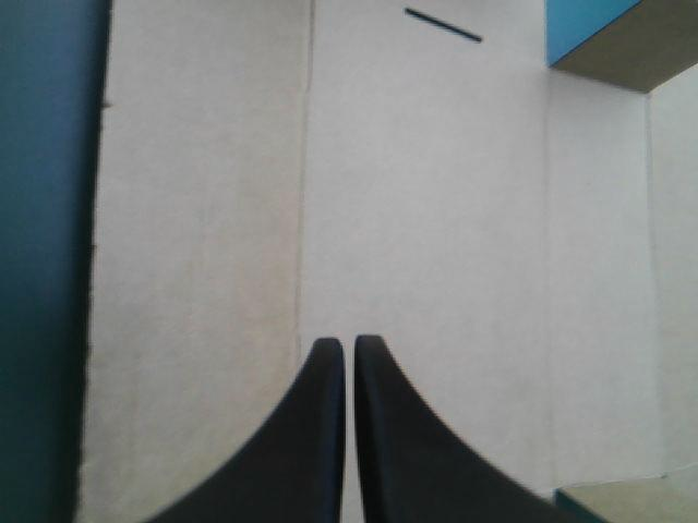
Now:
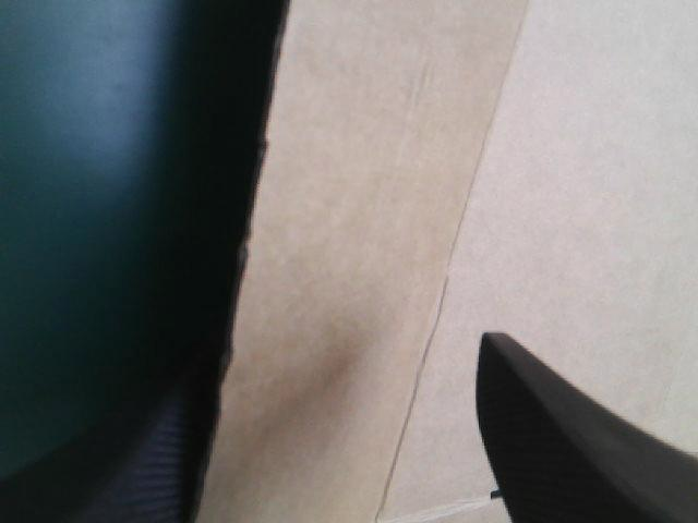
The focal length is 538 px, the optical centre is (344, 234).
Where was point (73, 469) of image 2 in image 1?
on the gripper
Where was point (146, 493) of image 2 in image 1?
on the gripper
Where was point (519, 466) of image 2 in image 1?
on the gripper
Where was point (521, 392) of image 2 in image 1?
on the gripper
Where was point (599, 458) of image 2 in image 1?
on the gripper
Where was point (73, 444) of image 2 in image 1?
on the gripper
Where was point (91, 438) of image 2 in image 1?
on the gripper
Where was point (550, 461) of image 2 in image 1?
on the gripper
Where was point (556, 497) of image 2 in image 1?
on the gripper
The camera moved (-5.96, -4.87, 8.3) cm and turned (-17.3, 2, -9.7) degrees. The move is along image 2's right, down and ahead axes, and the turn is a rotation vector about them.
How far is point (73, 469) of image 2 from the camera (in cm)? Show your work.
Match in image 1: it moves with the camera, so can't triangulate
Estimated depth ≈ 7.1 cm
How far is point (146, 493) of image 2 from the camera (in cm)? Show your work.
Match in image 1: it moves with the camera, so can't triangulate
Estimated depth ≈ 7.8 cm
